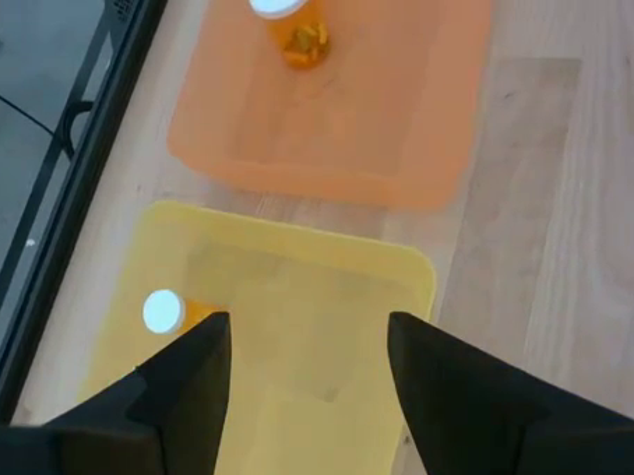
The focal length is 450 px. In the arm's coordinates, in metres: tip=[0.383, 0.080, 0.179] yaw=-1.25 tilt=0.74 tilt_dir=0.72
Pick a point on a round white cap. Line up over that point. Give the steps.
Round white cap: at (162, 308)
Where the gripper would land: (389, 377)
Offset right in the image: about -0.122 m
Offset up in the image: about 0.039 m
Image right, in the arm's axes = (cos(yaw), sin(yaw)) = (cos(-1.25), sin(-1.25)) = (0.315, -0.949)
Image up, in the arm's axes = (-sin(yaw), cos(yaw)) = (0.949, 0.315)
Move = offset right * image right + offset up * image up = -0.122 * (0.315, -0.949) + 0.039 * (0.949, 0.315) = (-0.001, 0.128) m
Goal = tip + move = (0.383, 0.080) + (-0.001, 0.128) = (0.382, 0.208) m
Length of the move = sqrt((-0.001)^2 + 0.128^2) = 0.128 m
Lined up to begin with (within 0.02 m)? 0.128 >= 0.02, so no
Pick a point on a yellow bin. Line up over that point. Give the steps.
Yellow bin: at (309, 285)
Where the gripper would land: (389, 377)
Offset right in the image: about -0.048 m
Offset up in the image: about 0.061 m
Image right, in the arm's axes = (cos(yaw), sin(yaw)) = (cos(-1.25), sin(-1.25)) = (0.315, -0.949)
Image up, in the arm's axes = (-sin(yaw), cos(yaw)) = (0.949, 0.315)
Move = offset right * image right + offset up * image up = -0.048 * (0.315, -0.949) + 0.061 * (0.949, 0.315) = (0.043, 0.065) m
Goal = tip + move = (0.383, 0.080) + (0.043, 0.065) = (0.426, 0.145) m
Length of the move = sqrt(0.043^2 + 0.065^2) = 0.078 m
Lined up to begin with (within 0.02 m)? 0.078 >= 0.02, so no
